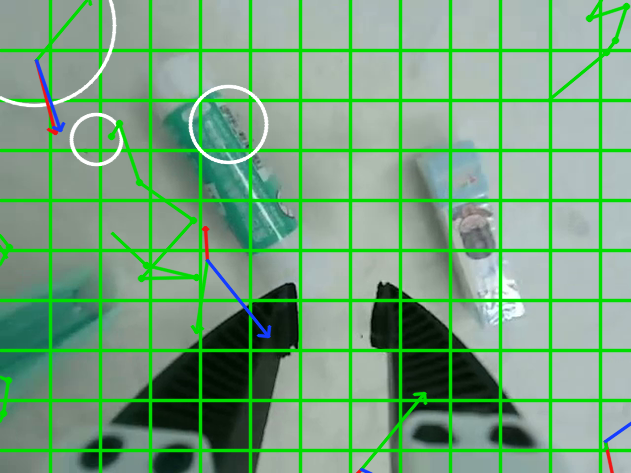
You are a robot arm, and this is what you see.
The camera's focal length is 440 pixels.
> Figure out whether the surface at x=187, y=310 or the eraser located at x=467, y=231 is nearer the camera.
eraser located at x=467, y=231
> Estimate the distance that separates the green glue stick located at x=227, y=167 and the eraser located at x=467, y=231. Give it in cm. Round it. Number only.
7
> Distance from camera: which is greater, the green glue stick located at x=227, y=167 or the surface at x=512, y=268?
surface at x=512, y=268
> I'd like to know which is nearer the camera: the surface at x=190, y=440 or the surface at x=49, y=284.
surface at x=190, y=440
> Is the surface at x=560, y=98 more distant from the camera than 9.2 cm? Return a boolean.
True
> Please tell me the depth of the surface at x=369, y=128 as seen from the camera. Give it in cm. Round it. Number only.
14
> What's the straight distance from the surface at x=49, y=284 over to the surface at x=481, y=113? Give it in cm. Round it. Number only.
15
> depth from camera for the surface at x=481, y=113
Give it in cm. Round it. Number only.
14
